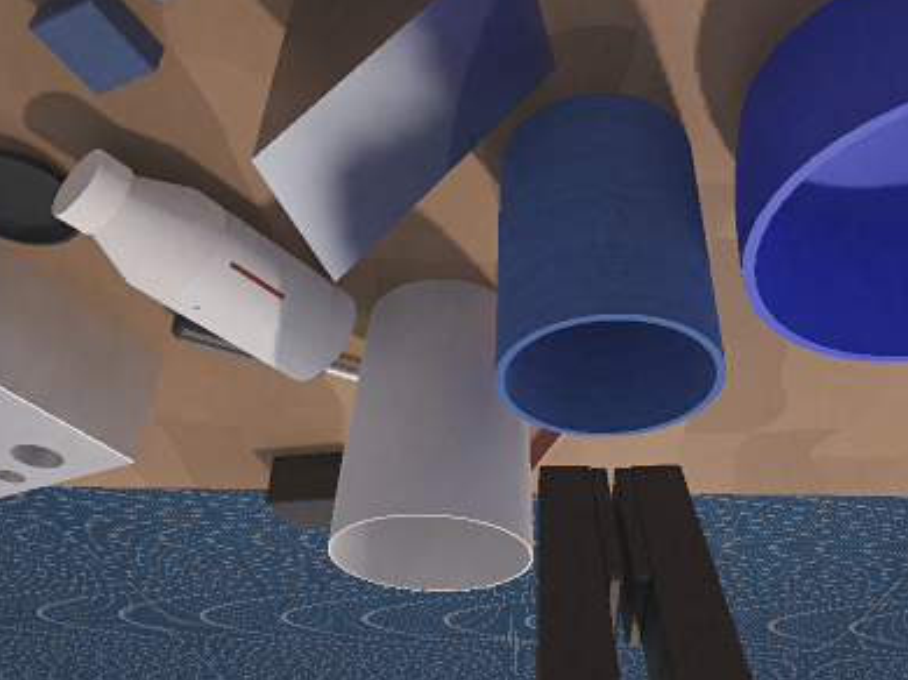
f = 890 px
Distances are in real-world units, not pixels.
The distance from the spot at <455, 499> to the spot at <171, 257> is 5.6 inches.
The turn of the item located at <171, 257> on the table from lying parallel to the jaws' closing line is 52 degrees.
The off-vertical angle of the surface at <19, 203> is 90 degrees.
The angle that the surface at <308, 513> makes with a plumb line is 89 degrees.
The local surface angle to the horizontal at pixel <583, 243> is 90 degrees.
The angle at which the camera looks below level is 35 degrees.
